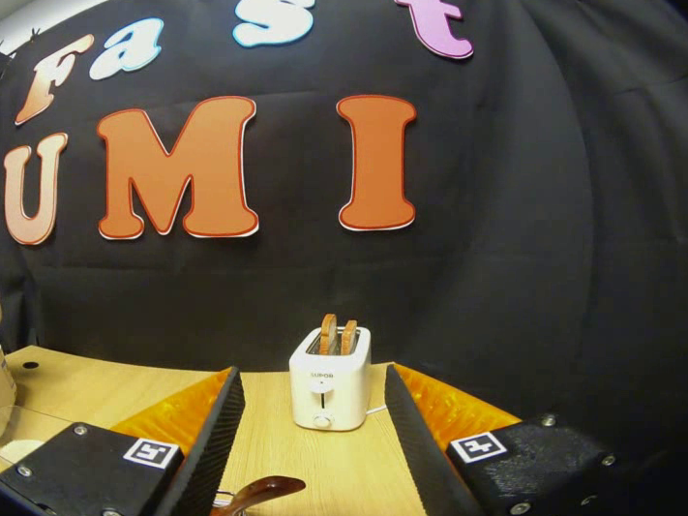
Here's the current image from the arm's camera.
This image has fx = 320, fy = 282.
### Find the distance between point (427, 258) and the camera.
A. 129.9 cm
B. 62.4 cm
B.

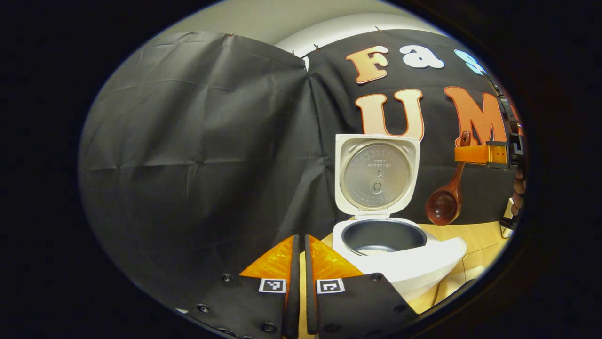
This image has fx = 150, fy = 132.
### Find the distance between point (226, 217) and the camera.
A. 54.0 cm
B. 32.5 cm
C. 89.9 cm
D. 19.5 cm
A.

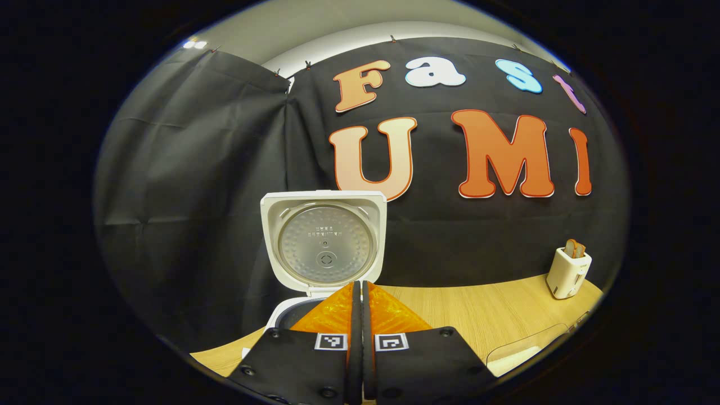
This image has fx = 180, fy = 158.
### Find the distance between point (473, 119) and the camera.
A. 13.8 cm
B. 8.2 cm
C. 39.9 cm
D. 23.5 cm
C.

